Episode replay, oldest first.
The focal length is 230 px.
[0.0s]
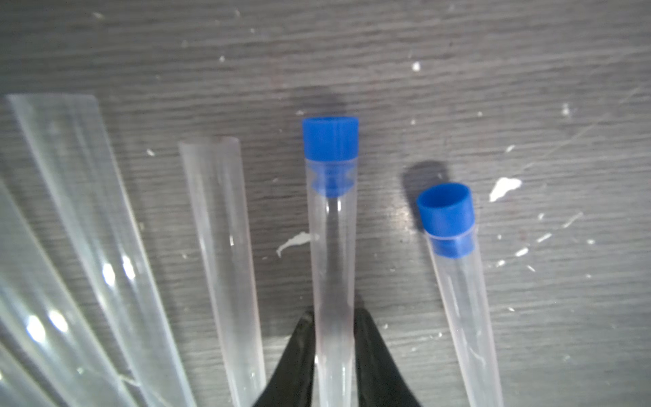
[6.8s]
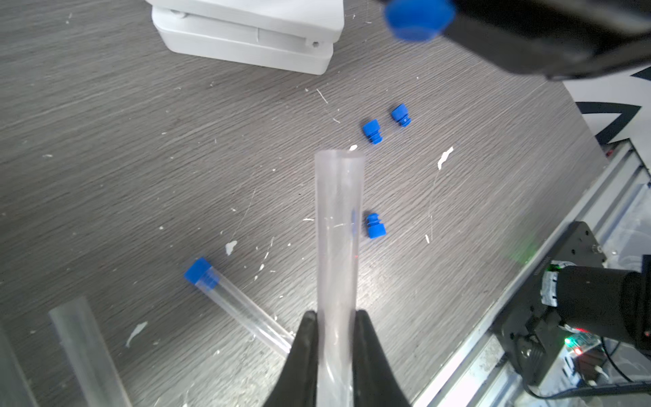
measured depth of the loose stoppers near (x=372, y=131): 22.7 centimeters.
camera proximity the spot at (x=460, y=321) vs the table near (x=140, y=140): The table near (x=140, y=140).
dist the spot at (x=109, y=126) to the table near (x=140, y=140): 2.2 centimeters.
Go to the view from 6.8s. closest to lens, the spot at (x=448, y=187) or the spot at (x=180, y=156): The spot at (x=180, y=156).
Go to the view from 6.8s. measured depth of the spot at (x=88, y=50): 17.3 centimeters.
